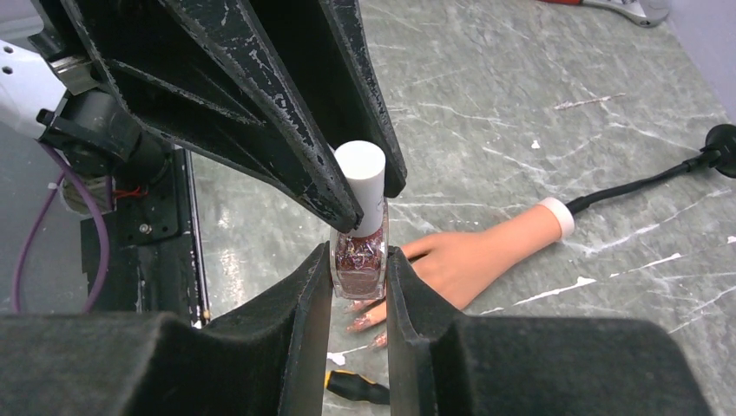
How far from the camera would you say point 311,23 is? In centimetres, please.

10.1 cm.

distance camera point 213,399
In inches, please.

1.8 in.

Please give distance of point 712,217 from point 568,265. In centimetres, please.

19.6 cm.

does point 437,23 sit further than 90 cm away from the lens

No.

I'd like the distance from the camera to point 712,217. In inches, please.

17.9 in.

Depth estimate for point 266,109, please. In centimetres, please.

9.3 cm.

